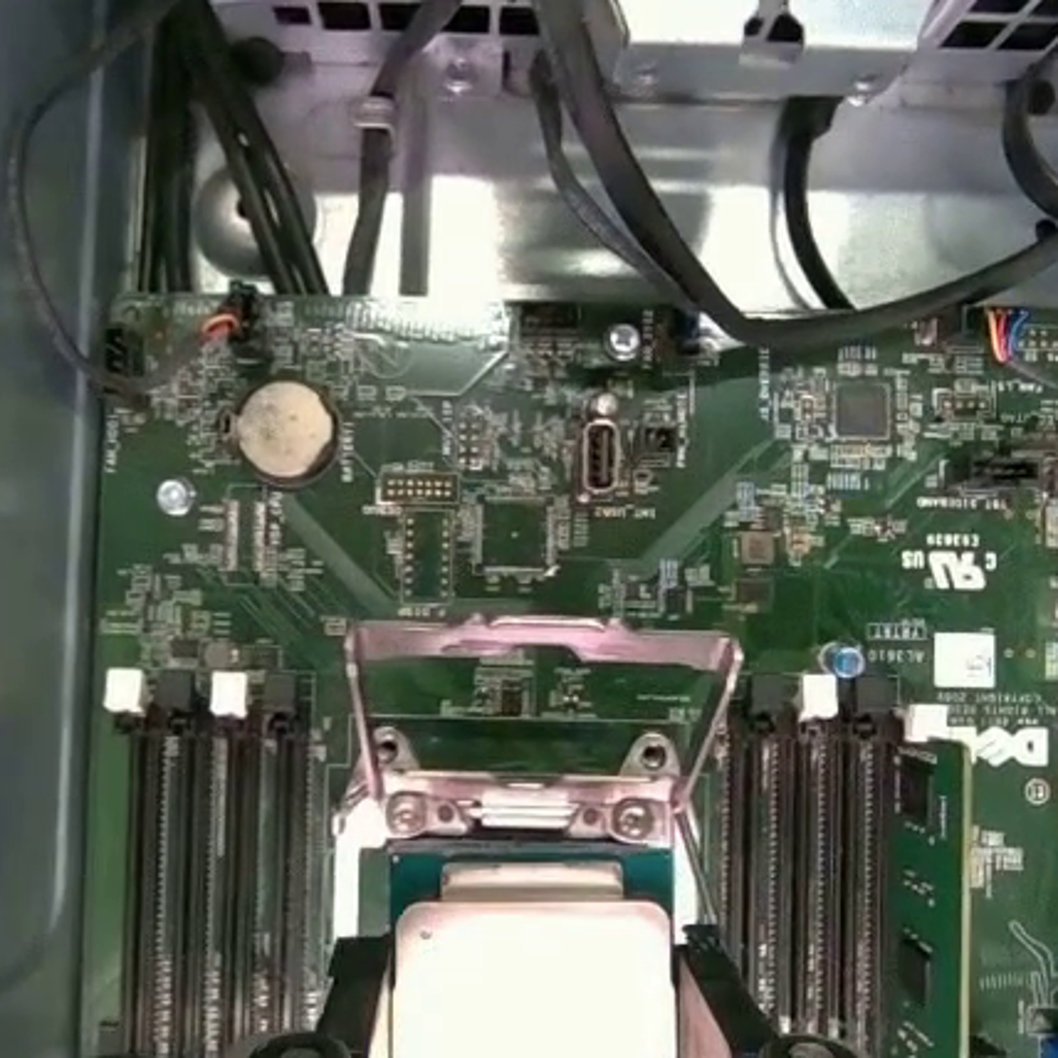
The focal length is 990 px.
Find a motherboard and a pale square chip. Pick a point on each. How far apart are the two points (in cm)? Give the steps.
Motherboard: at (342, 503), depth ≈ 20.9 cm
Pale square chip: at (962, 656), depth ≈ 20.8 cm
Difference in the image plane ≈ 13.6 cm
Depth difference = 20.9 - 20.8 = 0.1 cm
Total distance = √(difference in the image plane² + depth difference²) = √(13.6² + 0.1²) = 13.6 cm
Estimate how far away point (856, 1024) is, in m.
0.200
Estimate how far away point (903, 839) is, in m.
0.194
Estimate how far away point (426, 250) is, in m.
0.227
